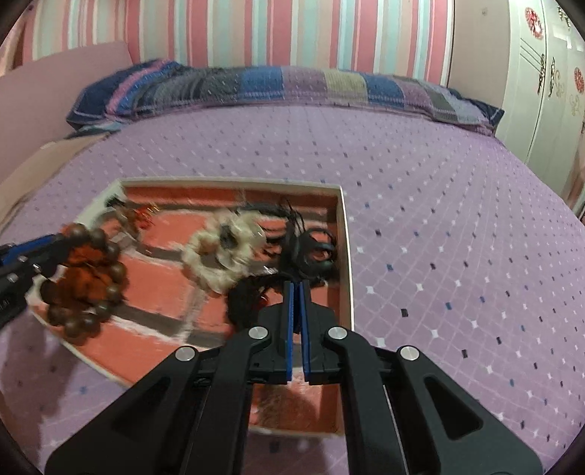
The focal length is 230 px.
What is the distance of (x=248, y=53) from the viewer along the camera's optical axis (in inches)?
43.38

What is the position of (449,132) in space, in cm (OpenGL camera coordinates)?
(62.0, 41.0, -69.1)

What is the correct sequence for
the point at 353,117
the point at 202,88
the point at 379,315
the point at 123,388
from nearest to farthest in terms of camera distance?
the point at 123,388 < the point at 379,315 < the point at 353,117 < the point at 202,88

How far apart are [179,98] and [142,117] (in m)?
0.190

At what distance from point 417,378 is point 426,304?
0.523 feet

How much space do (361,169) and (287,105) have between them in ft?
1.741

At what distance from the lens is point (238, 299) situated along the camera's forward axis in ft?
0.559

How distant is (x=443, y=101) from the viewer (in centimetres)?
80.3

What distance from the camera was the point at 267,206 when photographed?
0.270 metres

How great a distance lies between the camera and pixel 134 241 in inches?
9.07

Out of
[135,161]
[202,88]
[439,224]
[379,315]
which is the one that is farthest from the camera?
[202,88]

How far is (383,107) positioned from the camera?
2.507 ft

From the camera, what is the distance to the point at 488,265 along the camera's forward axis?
215mm

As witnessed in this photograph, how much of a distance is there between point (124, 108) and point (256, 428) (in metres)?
1.184

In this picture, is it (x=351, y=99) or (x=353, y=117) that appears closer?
(x=353, y=117)

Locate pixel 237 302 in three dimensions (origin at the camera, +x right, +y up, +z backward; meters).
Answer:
(-0.042, -0.050, -0.169)

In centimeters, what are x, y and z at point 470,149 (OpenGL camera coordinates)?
(58.9, 28.8, -56.2)

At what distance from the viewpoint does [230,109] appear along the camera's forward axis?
2.348ft

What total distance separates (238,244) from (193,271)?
0.155ft

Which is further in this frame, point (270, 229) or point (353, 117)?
point (353, 117)

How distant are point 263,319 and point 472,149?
847 mm

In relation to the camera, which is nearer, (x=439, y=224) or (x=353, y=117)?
(x=439, y=224)

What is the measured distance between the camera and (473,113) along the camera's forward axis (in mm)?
794
